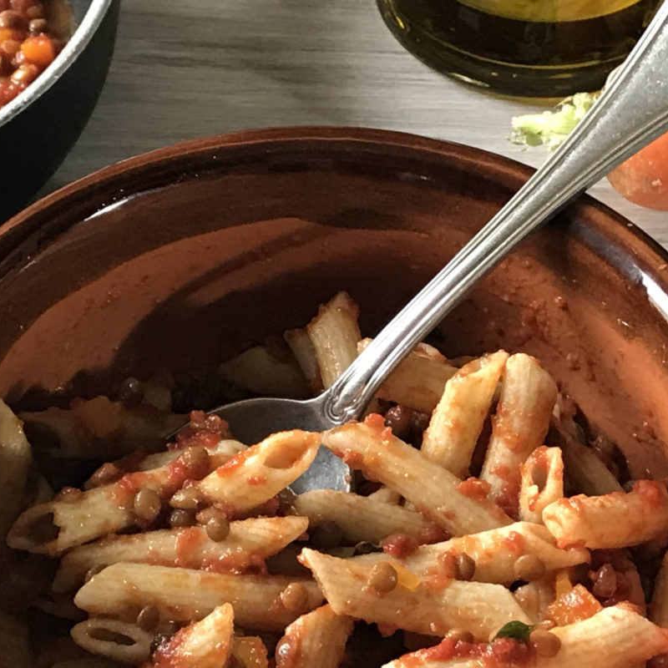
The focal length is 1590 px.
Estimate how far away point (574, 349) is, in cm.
32.0
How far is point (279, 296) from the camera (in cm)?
34.2
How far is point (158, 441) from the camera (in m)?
0.335
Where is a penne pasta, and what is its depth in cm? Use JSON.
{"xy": [184, 549], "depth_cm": 30.1}
